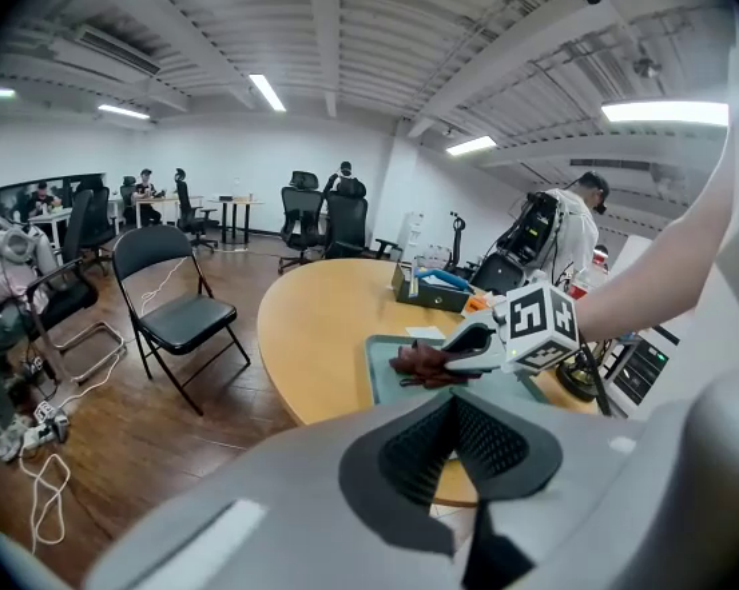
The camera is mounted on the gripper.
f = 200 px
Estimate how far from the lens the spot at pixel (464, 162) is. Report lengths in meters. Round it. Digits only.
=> 3.8
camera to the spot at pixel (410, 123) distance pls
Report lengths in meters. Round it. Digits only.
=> 3.4
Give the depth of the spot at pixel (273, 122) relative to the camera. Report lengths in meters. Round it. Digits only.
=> 3.1
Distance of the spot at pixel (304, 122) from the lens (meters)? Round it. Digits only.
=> 3.2
